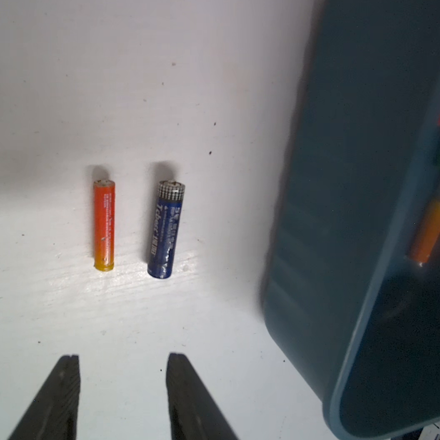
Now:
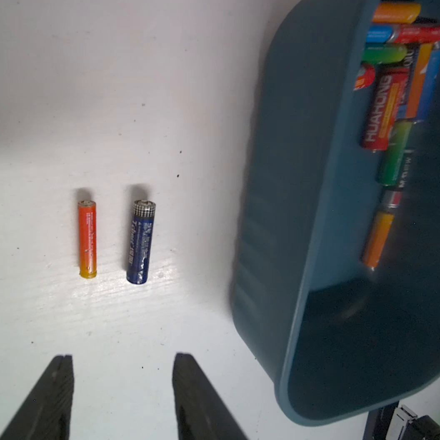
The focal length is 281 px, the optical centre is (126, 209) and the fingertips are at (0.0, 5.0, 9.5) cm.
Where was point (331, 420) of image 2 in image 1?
[382, 437]
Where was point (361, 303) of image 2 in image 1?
[406, 303]
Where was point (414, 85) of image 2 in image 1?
out of view
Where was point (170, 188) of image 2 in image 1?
[200, 168]
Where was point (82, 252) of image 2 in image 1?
[98, 241]
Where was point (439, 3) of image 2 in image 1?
out of view
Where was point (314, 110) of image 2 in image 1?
[402, 62]
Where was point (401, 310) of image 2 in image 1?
out of view
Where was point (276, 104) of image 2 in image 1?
[336, 63]
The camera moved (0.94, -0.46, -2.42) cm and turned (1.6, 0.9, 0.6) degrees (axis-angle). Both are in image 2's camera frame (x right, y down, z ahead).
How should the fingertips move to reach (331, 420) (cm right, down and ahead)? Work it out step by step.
Match in image 1: (382, 437)
Lens distortion: small
Corrected for the turn = (382, 437) rotated by (-1.6, -0.9, -0.6) degrees = (382, 444)
Shift in x = 382 − 331 = 51 px
Pixels from centre = 382 − 126 = 256 px
Depth = (focal length × move right − pixels from centre × move ahead) ÷ shift = (281 × 0.94 − 256 × (-2.42)) ÷ 51 = (264.14 − (-619.52)) ÷ 51 = 883.66 ÷ 51 = 17.3 cm
Right of the camera ≈ 12.7 cm
Down from the camera ≈ 12.2 cm
From the fingertips = (right, down, depth) − fingertips = (12.7, 12.2, 17.3) − (0.0, 5.0, 9.5) = (12.7, 7.2, 7.8) cm
If I closed now, would that point be between the fingertips? no
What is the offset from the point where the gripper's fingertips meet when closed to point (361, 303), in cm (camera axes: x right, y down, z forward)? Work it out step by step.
Match in image 1: (406, 303)
Lens distortion: small
Corrected for the turn = (406, 303) rotated by (-1.6, -0.9, -0.6) degrees = (401, 307)
Shift in x = 401 − 361 = 40 px
Pixels from centre = 401 − 126 = 275 px
Depth = (focal length × move right − pixels from centre × move ahead) ÷ shift = (281 × 0.94 − 275 × (-2.42)) ÷ 40 = (264.14 − (-665.5)) ÷ 40 = 929.64 ÷ 40 = 23.2 cm
Right of the camera ≈ 19.5 cm
Down from the camera ≈ 7.2 cm
From the fingertips = (right, down, depth) − fingertips = (19.5, 7.2, 23.2) − (0.0, 5.0, 9.5) = (19.5, 2.2, 13.7) cm
If I closed now, would that point be between the fingertips? no
